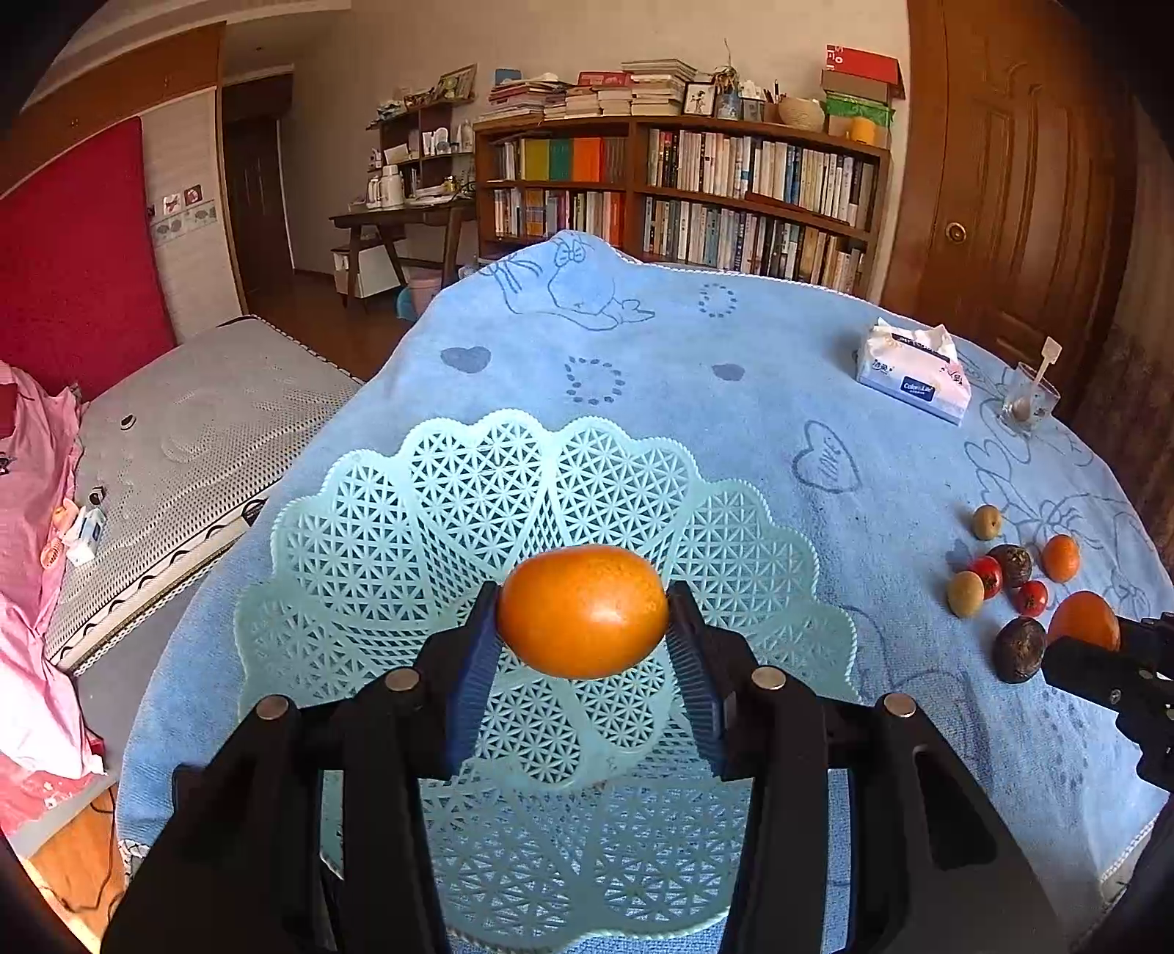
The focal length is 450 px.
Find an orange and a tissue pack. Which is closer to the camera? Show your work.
Orange: at (577, 610), depth ~ 9.8 cm
Tissue pack: at (915, 365), depth ~ 34.4 cm
Compare the depths: 9.8 < 34.4
Closer: orange
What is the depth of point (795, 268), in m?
1.167
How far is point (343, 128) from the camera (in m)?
2.393
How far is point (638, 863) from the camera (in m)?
0.101
